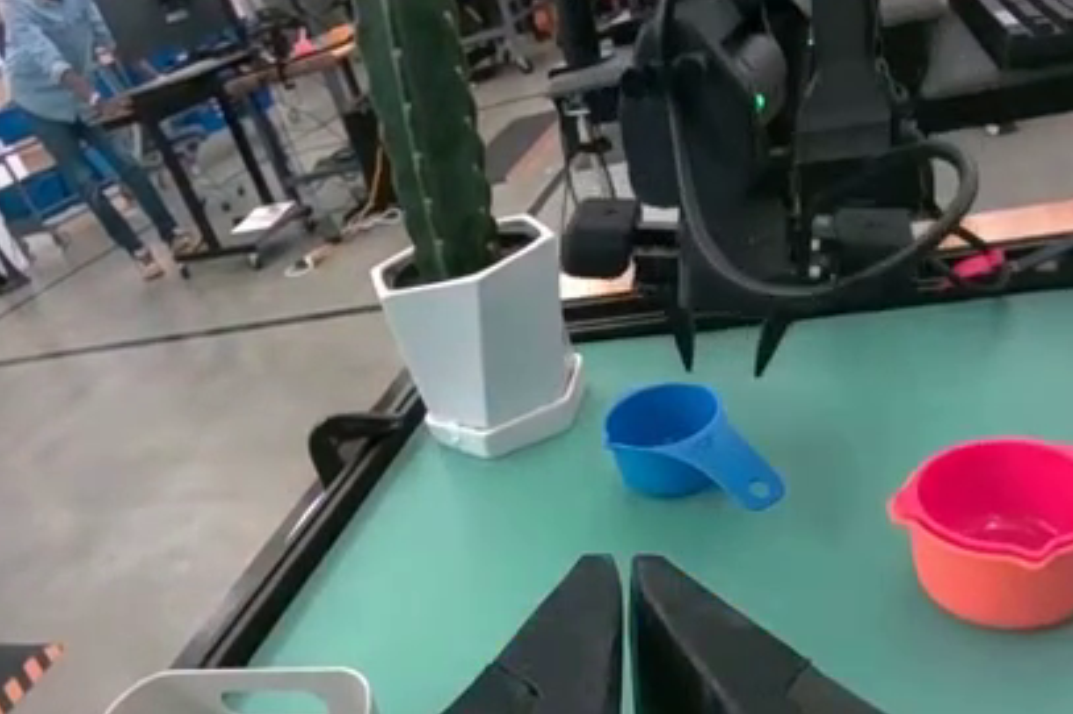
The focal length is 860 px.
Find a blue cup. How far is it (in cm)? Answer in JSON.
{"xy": [681, 449], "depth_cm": 50.0}
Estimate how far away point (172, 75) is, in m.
4.175
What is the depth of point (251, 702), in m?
0.424
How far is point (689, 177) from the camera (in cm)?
36.7
